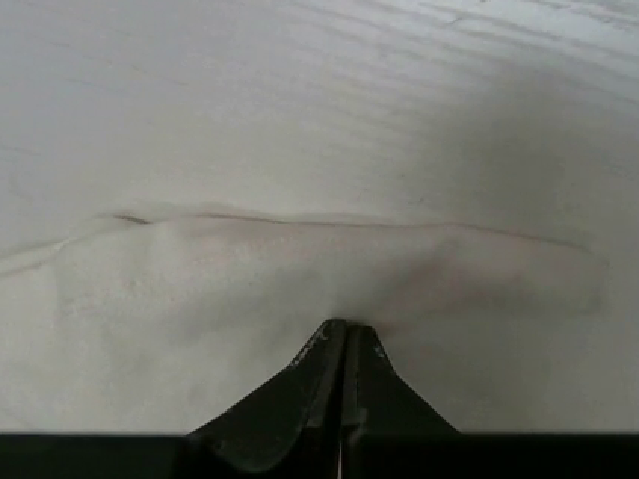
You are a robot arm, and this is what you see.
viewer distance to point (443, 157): 0.14 m
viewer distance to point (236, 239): 0.16 m
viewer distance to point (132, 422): 0.19 m
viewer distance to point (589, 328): 0.14 m
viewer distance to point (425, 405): 0.09 m
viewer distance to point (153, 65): 0.16 m
